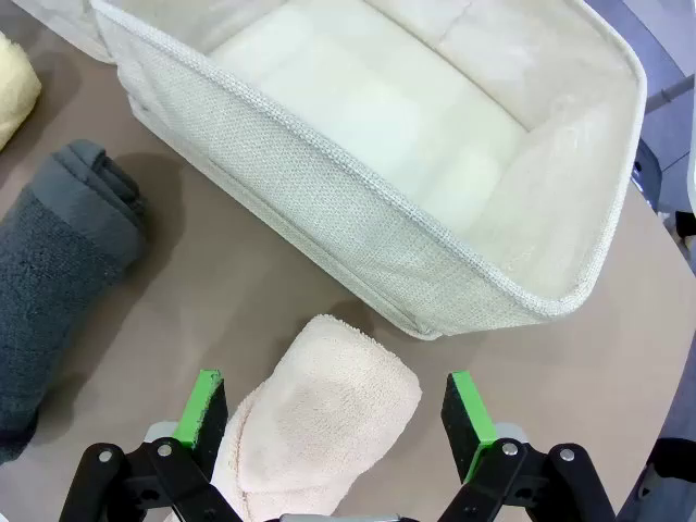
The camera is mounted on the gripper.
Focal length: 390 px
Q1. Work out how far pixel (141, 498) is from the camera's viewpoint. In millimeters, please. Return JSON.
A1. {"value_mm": 81}

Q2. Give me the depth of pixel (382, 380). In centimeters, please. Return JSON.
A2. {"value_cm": 17.7}

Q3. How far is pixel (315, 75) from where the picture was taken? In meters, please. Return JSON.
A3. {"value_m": 0.262}

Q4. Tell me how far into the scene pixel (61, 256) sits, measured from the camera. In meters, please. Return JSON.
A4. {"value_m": 0.156}

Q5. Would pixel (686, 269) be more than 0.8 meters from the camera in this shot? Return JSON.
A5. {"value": false}

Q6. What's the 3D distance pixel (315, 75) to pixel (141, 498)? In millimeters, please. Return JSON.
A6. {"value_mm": 272}

